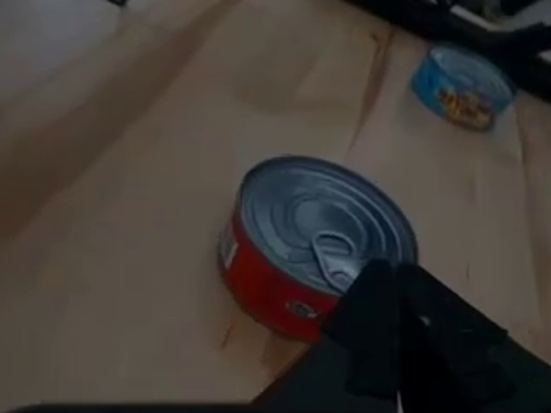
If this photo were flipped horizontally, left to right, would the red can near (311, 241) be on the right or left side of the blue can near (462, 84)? right
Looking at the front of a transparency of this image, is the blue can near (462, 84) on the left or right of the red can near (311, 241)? right
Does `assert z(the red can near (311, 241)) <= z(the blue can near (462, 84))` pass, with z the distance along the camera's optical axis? yes
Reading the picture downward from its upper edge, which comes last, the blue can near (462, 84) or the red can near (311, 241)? the red can
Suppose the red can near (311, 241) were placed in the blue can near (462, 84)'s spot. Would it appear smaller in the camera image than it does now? yes
